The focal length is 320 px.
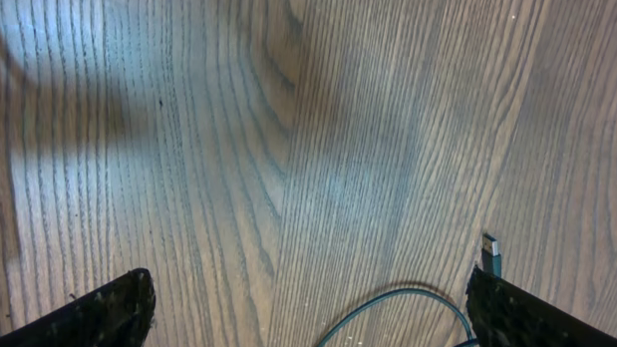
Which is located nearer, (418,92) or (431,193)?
(418,92)

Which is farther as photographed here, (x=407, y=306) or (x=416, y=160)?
(x=407, y=306)

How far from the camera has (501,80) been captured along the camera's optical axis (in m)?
0.224

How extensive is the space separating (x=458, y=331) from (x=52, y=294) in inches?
12.91

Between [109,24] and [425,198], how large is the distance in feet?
0.795

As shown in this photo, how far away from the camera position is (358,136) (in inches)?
8.95

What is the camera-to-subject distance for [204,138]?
221 millimetres

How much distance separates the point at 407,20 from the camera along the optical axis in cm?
21.0

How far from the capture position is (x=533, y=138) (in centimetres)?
23.6

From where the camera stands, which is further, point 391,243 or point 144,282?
point 391,243

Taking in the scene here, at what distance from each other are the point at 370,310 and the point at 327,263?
0.058 m

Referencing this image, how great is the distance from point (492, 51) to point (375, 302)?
0.208 metres

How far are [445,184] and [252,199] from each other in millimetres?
143

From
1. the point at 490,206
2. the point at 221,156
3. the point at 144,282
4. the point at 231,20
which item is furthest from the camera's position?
the point at 490,206

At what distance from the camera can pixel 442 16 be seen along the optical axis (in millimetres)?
210

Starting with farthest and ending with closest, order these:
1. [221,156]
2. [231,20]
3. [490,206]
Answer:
1. [490,206]
2. [221,156]
3. [231,20]

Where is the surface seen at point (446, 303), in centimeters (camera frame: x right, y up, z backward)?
(11.6, -11.0, -26.9)

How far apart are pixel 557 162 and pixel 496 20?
118 mm

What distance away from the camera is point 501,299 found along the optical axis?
7.8 centimetres

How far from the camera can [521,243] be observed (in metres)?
0.259

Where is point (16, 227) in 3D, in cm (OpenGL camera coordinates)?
(-20.5, -3.8, -22.9)

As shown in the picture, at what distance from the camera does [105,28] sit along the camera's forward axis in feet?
0.657

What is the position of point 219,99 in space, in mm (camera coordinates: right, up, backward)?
(-59, 49, -215)
